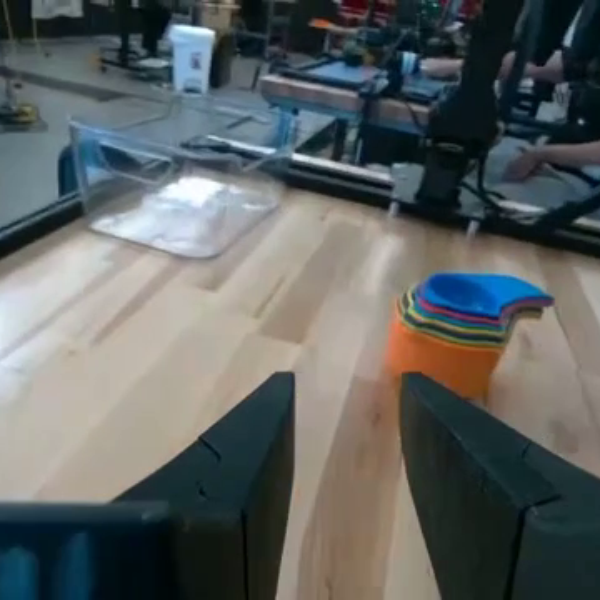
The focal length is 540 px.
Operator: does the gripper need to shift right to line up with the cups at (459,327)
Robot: yep
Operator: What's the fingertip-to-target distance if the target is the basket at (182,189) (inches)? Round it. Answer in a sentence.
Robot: The Euclidean distance from the gripper fingertips to the basket at (182,189) is 17 in.
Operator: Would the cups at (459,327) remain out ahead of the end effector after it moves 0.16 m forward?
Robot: yep
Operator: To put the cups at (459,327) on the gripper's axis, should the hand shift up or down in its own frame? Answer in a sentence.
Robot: To aim directly at the cups at (459,327), the end effector must shift, in its own frame, down.
